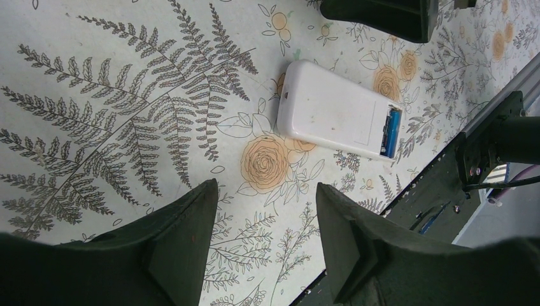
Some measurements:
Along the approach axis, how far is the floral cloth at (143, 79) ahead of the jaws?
4.5 cm
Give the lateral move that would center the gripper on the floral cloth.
6.7 cm left
